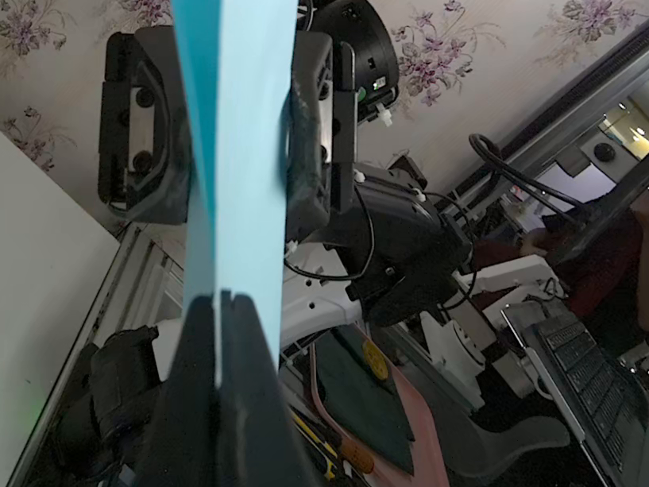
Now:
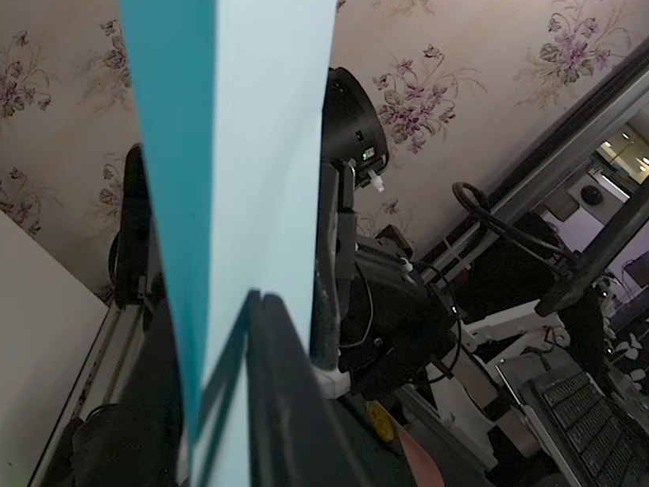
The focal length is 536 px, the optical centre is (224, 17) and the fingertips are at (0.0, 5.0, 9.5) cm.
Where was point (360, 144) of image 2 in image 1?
[371, 73]
